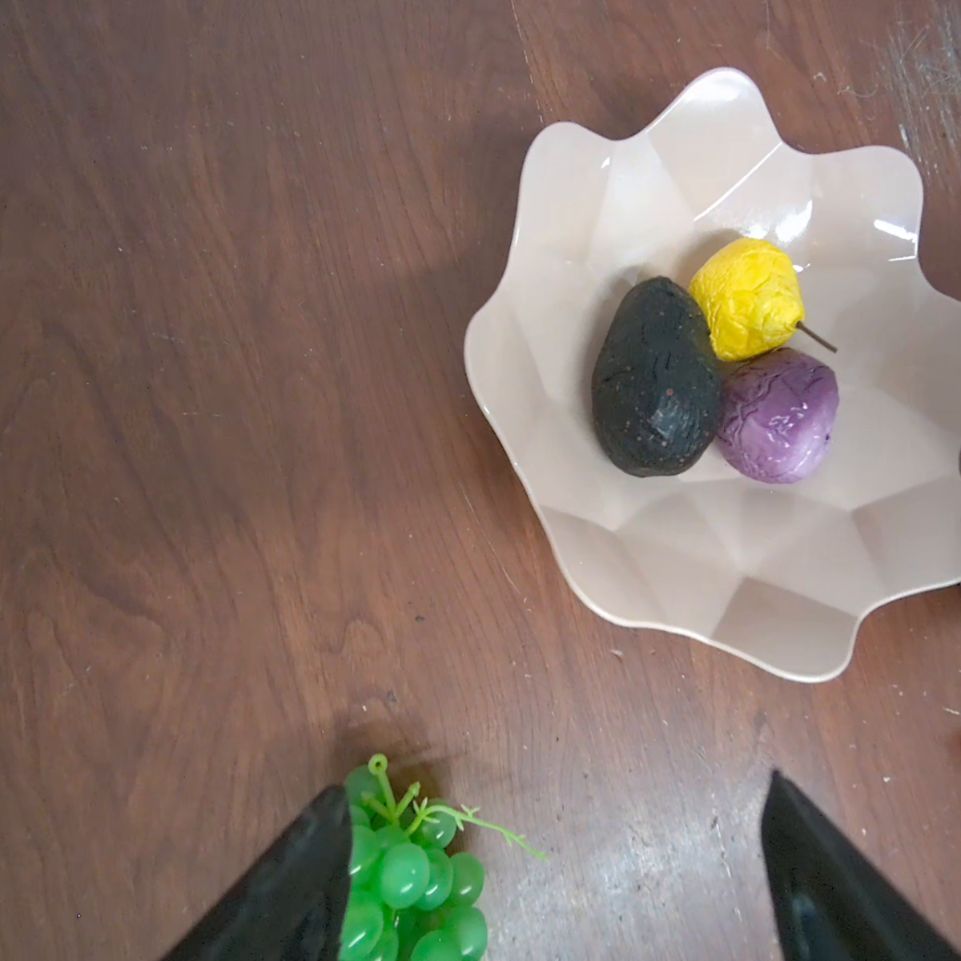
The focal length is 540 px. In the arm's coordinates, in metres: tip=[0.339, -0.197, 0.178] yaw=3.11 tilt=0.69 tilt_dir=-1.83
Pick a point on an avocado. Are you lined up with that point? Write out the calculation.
Avocado: at (654, 383)
Going straight down, the gripper lands at: (492, 688)
Error right in the picture ≈ 0.061 m
Error up in the picture ≈ 0.121 m
Picture right, in the arm's axes = (cos(yaw), sin(yaw)) = (cos(3.11), sin(3.11)) = (-1.000, 0.032)
Picture up, in the arm's axes = (-sin(yaw), cos(yaw)) = (-0.032, -1.000)
Move = error right × picture right + error up × picture up = 0.061 × (-1.000, 0.032) + 0.121 × (-0.032, -1.000) = (-0.065, -0.119) m
Goal = tip + move = (0.339, -0.197) + (-0.065, -0.119) = (0.274, -0.316) m
Length of the move = √((-0.065)² + (-0.119)²) = 0.136 m
Lined up (within 0.02 m)? 0.136 ≥ 0.02, so no
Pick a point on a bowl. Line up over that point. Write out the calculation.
Bowl: at (636, 583)
Going straight down, the gripper lands at: (492, 688)
Error right in the picture ≈ 0.055 m
Error up in the picture ≈ 0.043 m
Picture right, in the arm's axes = (cos(yaw), sin(yaw)) = (cos(3.11), sin(3.11)) = (-1.000, 0.032)
Picture up, in the arm's axes = (-sin(yaw), cos(yaw)) = (-0.032, -1.000)
Move = error right × picture right + error up × picture up = 0.055 × (-1.000, 0.032) + 0.043 × (-0.032, -1.000) = (-0.056, -0.041) m
Goal = tip + move = (0.339, -0.197) + (-0.056, -0.041) = (0.283, -0.238) m
Length of the move = √((-0.056)² + (-0.041)²) = 0.069 m
Already lined up (within 0.02 m)? 0.069 ≥ 0.02, so no
